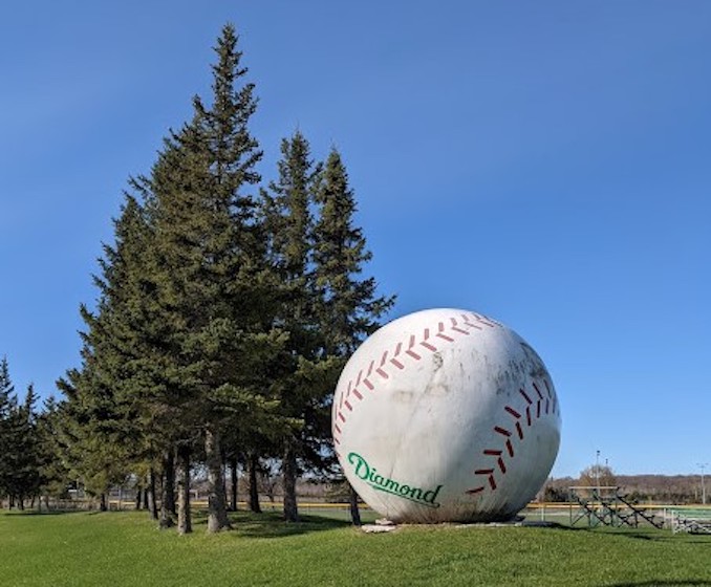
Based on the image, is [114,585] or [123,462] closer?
[114,585]

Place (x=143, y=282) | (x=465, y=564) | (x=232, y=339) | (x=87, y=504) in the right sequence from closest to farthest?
(x=465, y=564)
(x=232, y=339)
(x=143, y=282)
(x=87, y=504)

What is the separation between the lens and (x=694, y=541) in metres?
20.4

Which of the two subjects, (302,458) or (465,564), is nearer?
(465,564)

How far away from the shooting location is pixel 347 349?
3175 centimetres

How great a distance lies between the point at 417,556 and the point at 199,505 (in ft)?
163

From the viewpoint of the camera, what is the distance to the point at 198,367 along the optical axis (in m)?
21.8

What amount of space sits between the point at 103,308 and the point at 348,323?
12.2 meters

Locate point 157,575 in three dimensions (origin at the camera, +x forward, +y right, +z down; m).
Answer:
(15.95, -4.06, 5.80)

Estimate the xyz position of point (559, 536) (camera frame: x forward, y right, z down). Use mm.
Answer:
(15117, 3970, 4725)

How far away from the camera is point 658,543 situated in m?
15.8

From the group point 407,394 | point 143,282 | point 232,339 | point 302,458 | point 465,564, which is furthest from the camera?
point 302,458

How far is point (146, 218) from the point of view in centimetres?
3616

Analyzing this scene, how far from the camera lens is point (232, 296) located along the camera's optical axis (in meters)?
23.8

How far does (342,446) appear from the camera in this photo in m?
16.8

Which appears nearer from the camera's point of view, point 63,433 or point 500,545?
point 500,545

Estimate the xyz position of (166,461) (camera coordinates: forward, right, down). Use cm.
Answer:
(3112, -758, 674)

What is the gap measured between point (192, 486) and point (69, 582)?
3457 cm

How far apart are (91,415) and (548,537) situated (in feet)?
52.9

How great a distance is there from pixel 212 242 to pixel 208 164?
2.88m

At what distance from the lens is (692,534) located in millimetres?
25562

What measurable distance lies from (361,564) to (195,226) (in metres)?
13.8

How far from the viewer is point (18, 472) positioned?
6028 cm
